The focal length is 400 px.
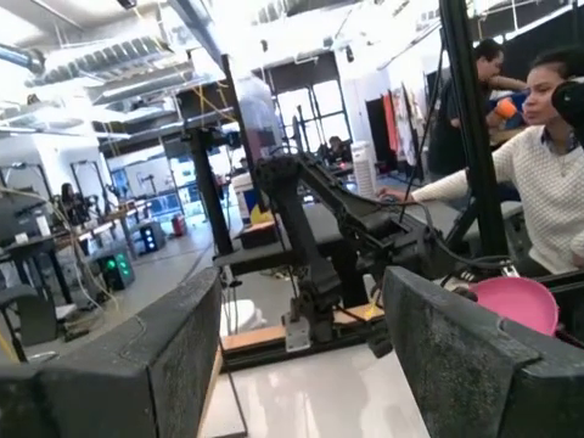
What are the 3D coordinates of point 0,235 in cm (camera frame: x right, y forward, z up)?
(-247.8, 316.6, -13.9)

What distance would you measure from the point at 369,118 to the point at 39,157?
13.362 ft

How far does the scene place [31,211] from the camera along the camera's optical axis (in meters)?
3.307

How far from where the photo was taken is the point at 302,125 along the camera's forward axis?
191.39 inches

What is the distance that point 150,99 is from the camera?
493.8 centimetres

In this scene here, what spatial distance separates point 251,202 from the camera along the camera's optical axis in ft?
4.183

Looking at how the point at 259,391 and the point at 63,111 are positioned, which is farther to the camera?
the point at 63,111

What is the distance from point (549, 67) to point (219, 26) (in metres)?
3.095

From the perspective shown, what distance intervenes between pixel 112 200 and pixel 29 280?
1621 millimetres

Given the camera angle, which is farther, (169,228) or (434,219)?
(169,228)

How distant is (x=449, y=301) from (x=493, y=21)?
324.9 cm

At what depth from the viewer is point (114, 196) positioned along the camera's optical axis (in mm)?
4690

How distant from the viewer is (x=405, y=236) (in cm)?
60.2

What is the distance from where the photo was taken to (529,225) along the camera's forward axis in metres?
1.334

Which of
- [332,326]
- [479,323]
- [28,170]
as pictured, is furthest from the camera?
[28,170]

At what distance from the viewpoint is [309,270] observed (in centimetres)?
77.6

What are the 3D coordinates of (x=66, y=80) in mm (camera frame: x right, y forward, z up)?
(-2234, 3745, 1367)
